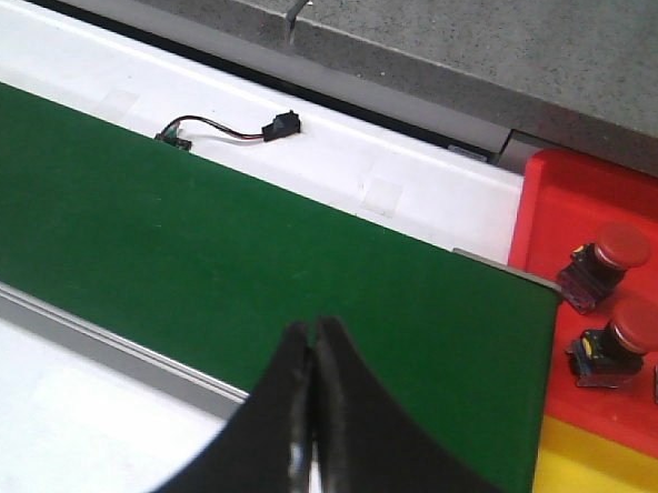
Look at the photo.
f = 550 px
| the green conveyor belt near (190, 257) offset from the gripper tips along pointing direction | 234 mm |
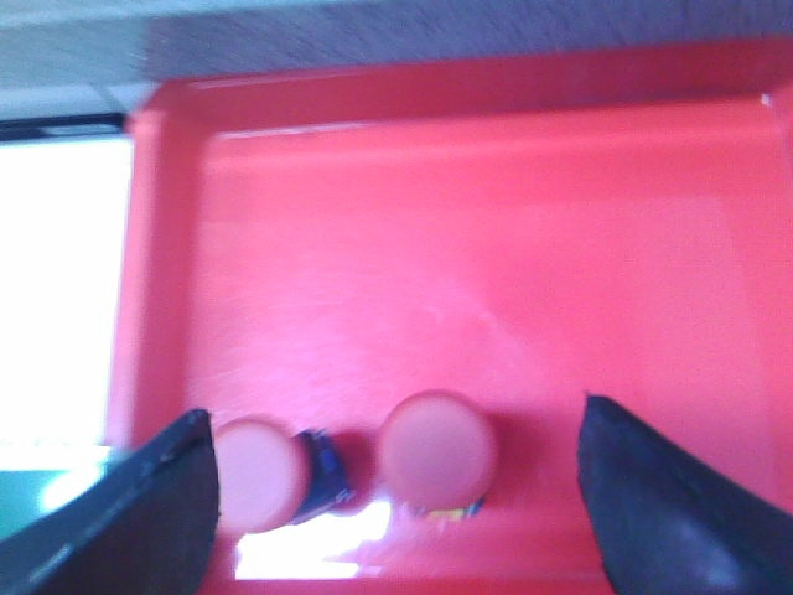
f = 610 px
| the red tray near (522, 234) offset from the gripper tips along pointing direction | 178 mm |
